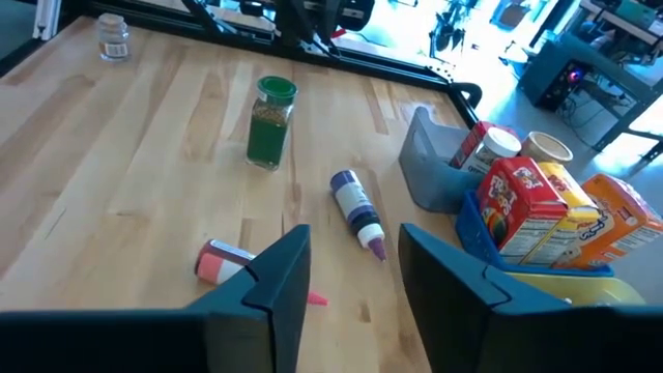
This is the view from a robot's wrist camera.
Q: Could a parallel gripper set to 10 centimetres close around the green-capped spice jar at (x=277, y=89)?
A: Yes.
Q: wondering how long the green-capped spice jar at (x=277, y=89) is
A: ~11.1 centimetres.
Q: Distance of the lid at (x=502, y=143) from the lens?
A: ~40.2 centimetres.
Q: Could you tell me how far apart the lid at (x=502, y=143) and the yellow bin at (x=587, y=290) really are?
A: ~18.4 centimetres.
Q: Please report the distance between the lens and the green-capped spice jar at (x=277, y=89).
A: ~36.9 centimetres.
